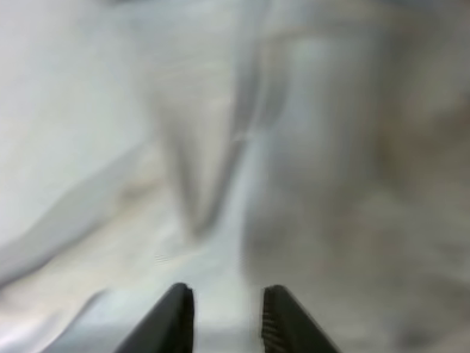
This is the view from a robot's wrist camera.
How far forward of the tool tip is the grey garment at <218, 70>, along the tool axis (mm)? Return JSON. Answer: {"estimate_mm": 51}
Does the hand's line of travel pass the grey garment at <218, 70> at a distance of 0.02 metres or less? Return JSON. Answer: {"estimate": false}
